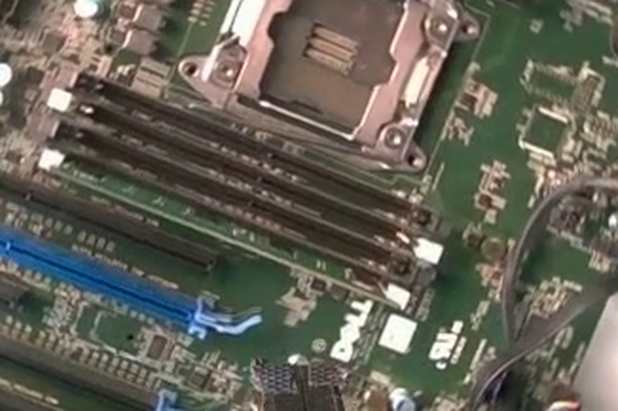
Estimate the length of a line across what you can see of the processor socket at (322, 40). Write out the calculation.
True size: about 8.4 cm
Opposite edges: (230, 8), (434, 80)
Apparent size = sqrt((434 - 230)^2 + (80 - 8)^2) = 216 px
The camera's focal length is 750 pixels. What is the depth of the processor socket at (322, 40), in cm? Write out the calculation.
Distance = focal length * true size / apparent size = 750 * 8.4 / 216 = 29.2 cm
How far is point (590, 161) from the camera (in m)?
0.301
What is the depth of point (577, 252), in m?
0.302
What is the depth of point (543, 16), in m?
0.299
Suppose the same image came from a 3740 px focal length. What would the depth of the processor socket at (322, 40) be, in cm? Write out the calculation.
Distance = focal length * true size / apparent size = 3740 * 8.4 / 216 = 145.4 cm
